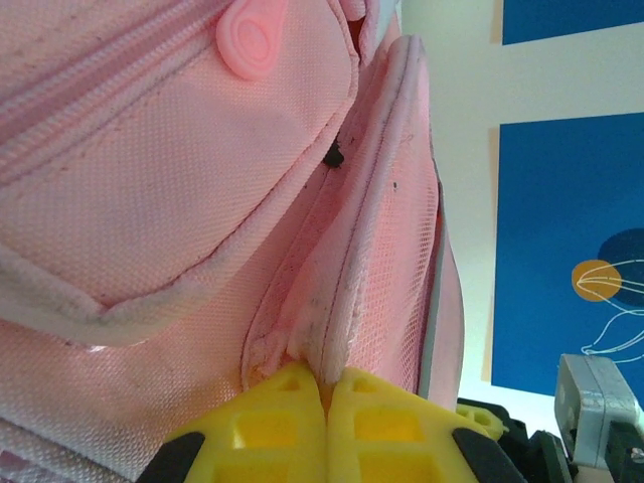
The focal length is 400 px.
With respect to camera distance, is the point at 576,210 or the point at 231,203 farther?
the point at 576,210

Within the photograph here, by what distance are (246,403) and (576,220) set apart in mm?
617

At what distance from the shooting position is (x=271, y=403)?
0.07m

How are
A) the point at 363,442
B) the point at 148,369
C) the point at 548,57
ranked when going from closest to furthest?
the point at 363,442, the point at 148,369, the point at 548,57

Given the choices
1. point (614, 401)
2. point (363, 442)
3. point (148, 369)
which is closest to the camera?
point (363, 442)

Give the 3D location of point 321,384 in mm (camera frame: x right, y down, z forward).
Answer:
(0, 30, 81)

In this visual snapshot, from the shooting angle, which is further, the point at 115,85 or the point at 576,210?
the point at 576,210

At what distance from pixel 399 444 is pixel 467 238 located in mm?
609

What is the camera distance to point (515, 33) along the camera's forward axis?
554 mm

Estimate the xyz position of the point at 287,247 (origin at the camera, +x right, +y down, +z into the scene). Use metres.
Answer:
(-0.010, 0.002, 0.115)

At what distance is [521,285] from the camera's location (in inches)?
23.78

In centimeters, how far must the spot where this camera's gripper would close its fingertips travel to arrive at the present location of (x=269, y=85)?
7.6

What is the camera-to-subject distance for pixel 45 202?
0.209 ft

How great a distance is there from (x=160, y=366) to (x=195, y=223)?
0.03 meters

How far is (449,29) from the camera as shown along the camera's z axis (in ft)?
1.93

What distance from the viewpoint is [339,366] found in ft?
0.27

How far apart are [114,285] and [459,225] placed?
615 mm

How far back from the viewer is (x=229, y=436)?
0.06 metres

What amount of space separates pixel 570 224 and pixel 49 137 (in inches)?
25.18

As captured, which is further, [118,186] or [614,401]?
[614,401]

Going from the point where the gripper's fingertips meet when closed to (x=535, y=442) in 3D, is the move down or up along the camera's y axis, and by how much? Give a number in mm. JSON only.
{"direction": "down", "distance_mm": 81}

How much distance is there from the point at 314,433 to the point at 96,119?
6.6cm

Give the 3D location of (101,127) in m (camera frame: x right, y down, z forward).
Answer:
(-0.040, -0.020, 0.070)

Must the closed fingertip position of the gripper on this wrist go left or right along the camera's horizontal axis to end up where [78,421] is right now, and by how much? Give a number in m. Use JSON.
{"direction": "left", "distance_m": 0.047}

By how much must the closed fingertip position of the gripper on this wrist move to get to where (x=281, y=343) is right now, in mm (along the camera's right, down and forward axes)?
(-12, -10, 3)

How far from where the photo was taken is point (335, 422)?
66 mm

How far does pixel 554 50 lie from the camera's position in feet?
1.76
